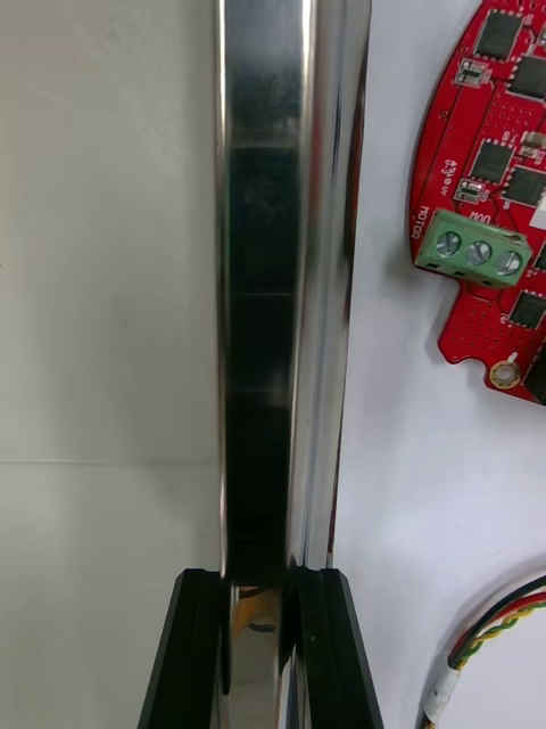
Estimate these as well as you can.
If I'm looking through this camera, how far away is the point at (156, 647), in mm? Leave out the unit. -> 134
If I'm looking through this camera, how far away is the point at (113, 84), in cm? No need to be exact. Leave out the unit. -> 8
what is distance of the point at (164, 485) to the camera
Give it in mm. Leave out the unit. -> 113
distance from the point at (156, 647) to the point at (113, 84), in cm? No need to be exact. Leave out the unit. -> 15
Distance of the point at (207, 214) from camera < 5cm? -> no
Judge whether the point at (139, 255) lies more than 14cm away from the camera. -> no
